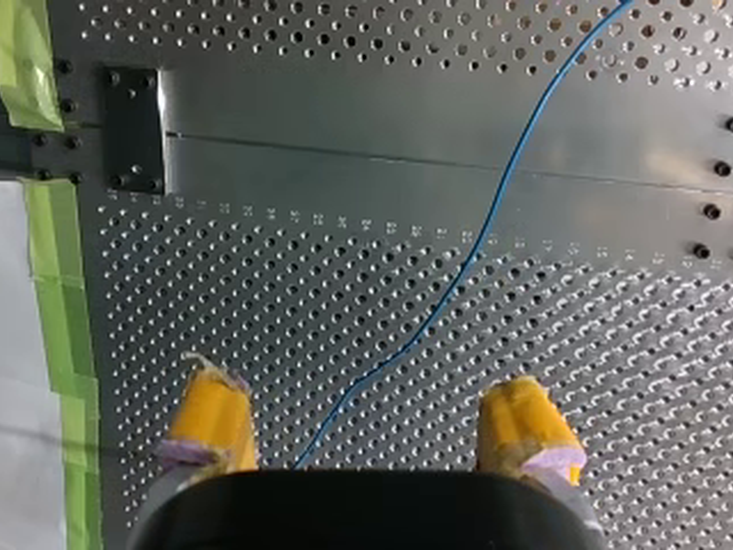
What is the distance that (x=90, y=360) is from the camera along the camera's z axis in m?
0.652

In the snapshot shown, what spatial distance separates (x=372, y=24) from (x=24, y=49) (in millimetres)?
280

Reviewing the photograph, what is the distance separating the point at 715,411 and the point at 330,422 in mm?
318

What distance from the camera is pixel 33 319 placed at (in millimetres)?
650

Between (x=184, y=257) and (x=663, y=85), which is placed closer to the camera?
(x=663, y=85)

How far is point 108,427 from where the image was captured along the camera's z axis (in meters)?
0.677

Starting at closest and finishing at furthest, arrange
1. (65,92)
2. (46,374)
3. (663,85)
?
(663,85) → (65,92) → (46,374)

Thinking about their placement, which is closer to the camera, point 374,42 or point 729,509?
point 374,42

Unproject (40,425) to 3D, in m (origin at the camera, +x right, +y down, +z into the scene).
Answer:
(-0.332, 0.153, 0.697)

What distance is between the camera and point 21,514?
0.755 m

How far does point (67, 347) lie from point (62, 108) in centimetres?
22.5

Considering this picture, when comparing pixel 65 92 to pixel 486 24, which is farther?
pixel 65 92

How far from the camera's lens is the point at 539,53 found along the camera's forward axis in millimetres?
480

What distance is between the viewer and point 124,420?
0.670 metres

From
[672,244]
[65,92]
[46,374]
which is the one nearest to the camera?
[672,244]

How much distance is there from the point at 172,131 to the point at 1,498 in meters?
0.484

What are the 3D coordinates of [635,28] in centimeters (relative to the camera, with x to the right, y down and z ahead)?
(17.7, -16.2, 46.3)

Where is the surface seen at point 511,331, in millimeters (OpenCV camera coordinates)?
(117, 45, 557)

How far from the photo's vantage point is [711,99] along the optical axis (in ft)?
1.539

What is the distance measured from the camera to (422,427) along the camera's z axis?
1.986 ft

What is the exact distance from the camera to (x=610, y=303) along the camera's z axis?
0.532 m

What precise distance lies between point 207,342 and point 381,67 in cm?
28.5

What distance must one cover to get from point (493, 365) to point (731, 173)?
0.734 feet
